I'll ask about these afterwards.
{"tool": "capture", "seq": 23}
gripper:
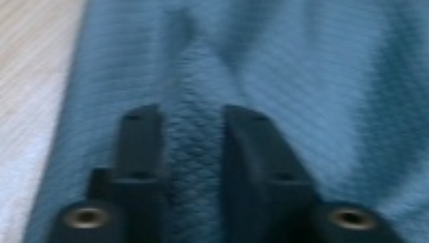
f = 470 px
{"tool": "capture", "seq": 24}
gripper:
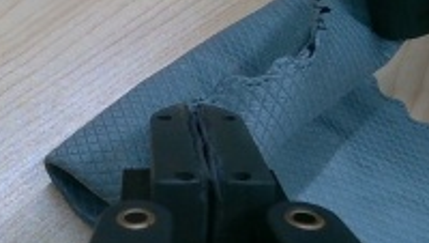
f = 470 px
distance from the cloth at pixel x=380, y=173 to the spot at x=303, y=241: 0.110 metres.
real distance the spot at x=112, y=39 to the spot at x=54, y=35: 0.021 metres.
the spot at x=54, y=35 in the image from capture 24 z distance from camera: 0.160 metres.
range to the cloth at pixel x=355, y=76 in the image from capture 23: 0.118 metres.
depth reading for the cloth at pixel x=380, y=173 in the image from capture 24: 0.168 metres.
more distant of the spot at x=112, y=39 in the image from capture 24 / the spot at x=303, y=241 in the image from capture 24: The spot at x=112, y=39 in the image from capture 24.
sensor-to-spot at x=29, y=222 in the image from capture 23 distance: 0.109 metres.
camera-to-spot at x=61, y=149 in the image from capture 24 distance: 0.112 metres.
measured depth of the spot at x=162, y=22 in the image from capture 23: 0.126 metres.
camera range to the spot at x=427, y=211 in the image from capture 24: 0.163 metres.
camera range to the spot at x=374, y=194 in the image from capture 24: 0.161 metres.
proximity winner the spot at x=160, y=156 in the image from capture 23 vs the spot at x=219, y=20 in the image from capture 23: The spot at x=160, y=156 in the image from capture 23.
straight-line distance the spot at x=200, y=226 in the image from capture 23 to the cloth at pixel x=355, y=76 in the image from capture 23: 0.053 metres.
